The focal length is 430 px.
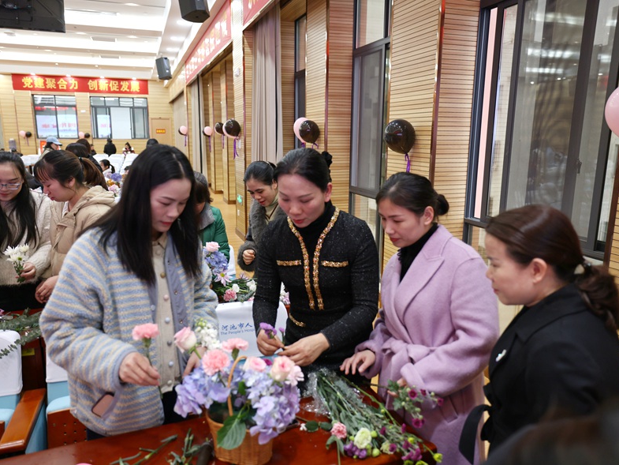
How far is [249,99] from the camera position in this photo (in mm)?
6767

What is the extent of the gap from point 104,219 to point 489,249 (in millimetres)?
1039

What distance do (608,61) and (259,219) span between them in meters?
2.16

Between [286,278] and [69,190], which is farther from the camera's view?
[69,190]

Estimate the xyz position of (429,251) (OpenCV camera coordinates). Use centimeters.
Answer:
(39, 6, 142)

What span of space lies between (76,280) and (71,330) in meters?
0.13

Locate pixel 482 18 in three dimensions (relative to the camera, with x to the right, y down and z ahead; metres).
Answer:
(1.23, -1.53, 3.11)

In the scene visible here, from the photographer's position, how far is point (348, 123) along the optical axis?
490 cm

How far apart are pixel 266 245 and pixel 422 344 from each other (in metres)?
0.64

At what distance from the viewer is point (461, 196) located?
131 inches

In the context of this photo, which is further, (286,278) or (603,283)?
(286,278)

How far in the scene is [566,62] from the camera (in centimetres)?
266

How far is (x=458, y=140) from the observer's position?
3.21 meters

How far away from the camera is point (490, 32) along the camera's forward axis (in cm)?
313

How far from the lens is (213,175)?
13.1 meters

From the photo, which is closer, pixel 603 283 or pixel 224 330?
pixel 603 283

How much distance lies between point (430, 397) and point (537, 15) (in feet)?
9.04

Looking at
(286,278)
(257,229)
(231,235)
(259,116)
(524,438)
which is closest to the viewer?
(524,438)

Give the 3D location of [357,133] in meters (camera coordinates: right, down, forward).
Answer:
(0.54, -1.13, 4.90)

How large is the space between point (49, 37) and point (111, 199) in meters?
14.6

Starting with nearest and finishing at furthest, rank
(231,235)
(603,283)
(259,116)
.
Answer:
(603,283), (259,116), (231,235)

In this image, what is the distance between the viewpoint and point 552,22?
2.74 meters

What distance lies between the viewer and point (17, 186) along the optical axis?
2.37 m
